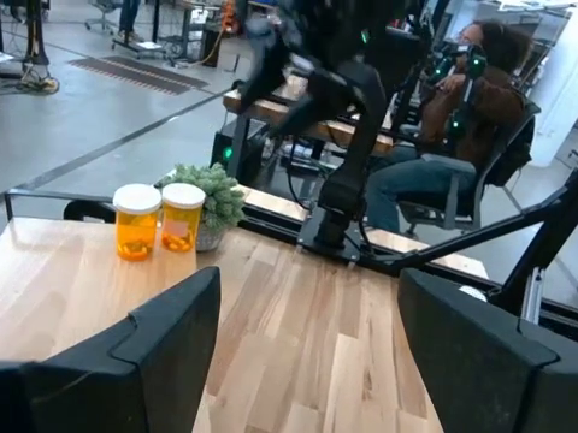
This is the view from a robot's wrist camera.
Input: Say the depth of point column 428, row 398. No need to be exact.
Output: Approximately 53 centimeters.
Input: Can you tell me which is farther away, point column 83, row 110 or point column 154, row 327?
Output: Point column 83, row 110.
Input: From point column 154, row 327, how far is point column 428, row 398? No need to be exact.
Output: Approximately 56 centimeters.
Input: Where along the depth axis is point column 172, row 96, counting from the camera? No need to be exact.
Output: Approximately 433 centimeters.
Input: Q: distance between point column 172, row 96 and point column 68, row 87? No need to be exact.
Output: Approximately 104 centimeters.
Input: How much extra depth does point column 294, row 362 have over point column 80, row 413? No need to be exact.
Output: Approximately 49 centimeters.
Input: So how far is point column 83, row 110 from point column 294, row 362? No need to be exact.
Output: Approximately 363 centimeters.
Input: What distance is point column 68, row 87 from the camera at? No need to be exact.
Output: Approximately 380 centimeters.
